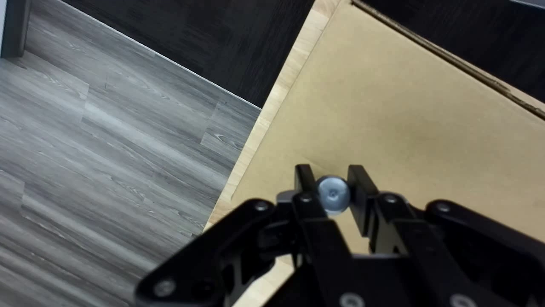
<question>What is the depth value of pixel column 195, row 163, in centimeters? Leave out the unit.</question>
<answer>137.9</answer>
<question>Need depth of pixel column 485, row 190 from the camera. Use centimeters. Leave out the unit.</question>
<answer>26.5</answer>
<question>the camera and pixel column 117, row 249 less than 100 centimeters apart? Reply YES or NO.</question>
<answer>NO</answer>
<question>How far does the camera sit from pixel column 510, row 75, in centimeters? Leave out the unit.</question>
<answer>106.6</answer>
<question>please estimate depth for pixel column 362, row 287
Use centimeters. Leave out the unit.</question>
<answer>7.3</answer>
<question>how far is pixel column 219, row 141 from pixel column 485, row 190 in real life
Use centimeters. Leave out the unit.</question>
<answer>113.8</answer>
